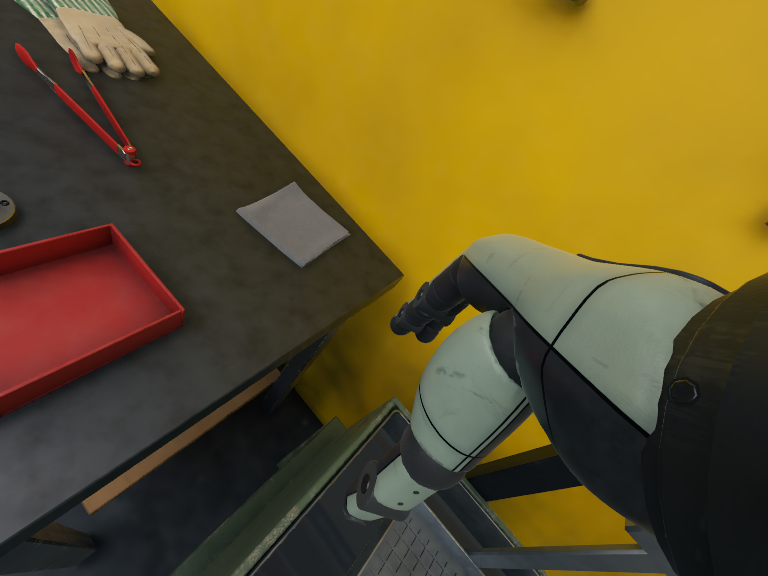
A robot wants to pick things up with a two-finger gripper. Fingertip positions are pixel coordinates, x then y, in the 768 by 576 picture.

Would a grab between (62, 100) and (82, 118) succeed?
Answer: No

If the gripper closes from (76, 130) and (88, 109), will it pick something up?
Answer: Yes

